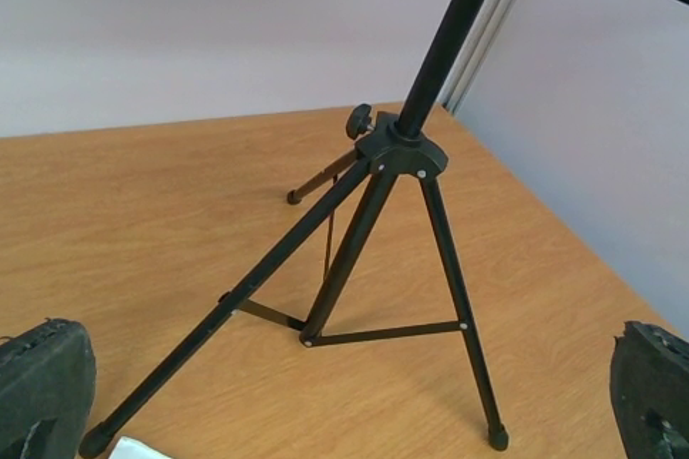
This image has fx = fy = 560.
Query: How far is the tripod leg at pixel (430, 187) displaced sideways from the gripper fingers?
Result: 0.052 m to the right.
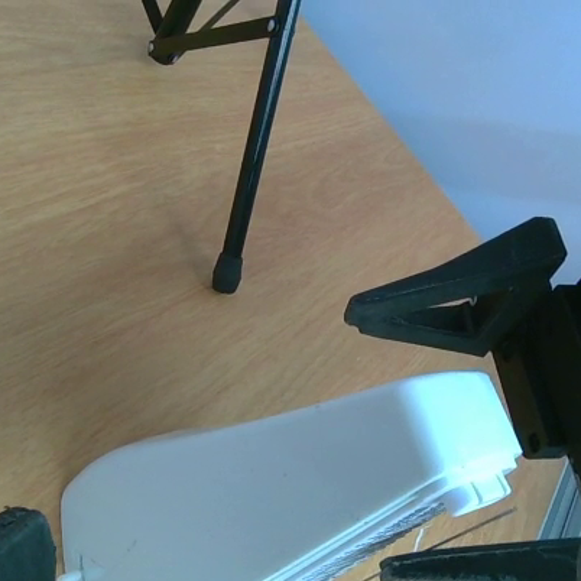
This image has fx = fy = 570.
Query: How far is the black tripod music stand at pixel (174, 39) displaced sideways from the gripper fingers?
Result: 0.106 m to the left.
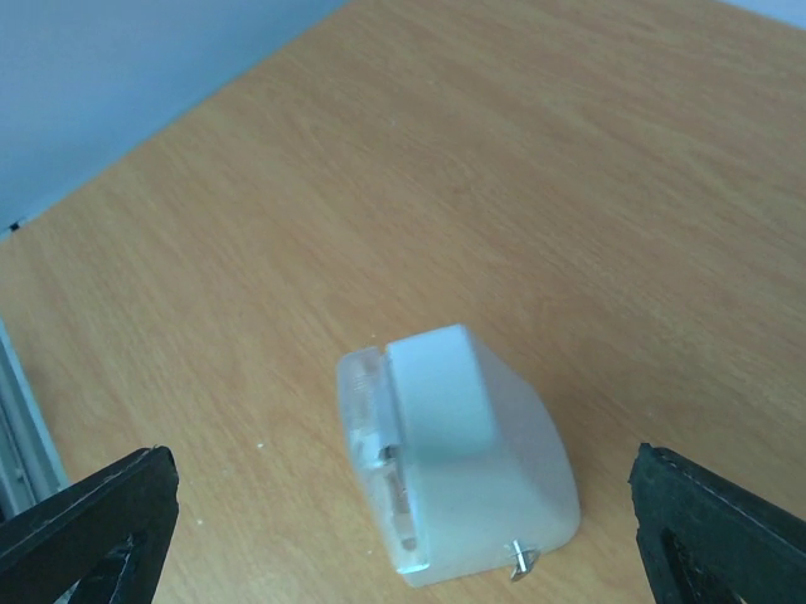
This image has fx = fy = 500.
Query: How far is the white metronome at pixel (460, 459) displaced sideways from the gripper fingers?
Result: 0.016 m to the right.
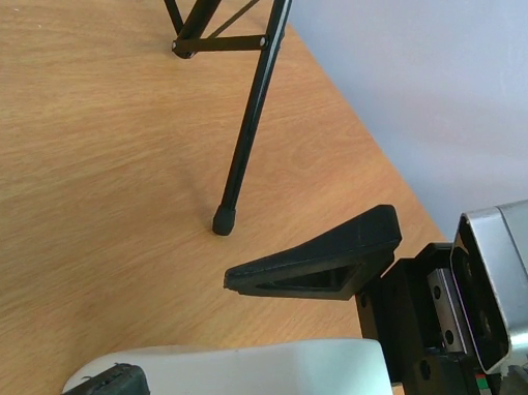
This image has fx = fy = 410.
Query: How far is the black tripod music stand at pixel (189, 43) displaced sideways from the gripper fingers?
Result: 0.134 m to the left.
